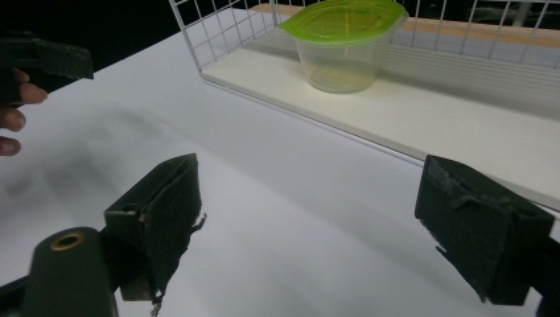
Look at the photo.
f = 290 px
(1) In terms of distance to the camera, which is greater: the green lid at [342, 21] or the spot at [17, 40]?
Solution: Between the green lid at [342, 21] and the spot at [17, 40], the more distant from the lens is the green lid at [342, 21].
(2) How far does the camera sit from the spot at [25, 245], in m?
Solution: Looking through the camera, the spot at [25, 245] is about 0.232 m away.
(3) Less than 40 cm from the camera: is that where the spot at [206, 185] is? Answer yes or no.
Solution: Yes
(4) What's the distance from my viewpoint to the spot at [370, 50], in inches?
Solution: From the lens, the spot at [370, 50] is about 9.9 in away.
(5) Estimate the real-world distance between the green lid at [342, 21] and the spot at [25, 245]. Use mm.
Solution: The distance of the green lid at [342, 21] from the spot at [25, 245] is about 334 mm.
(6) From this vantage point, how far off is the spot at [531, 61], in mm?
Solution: The spot at [531, 61] has a depth from the camera of 269 mm.
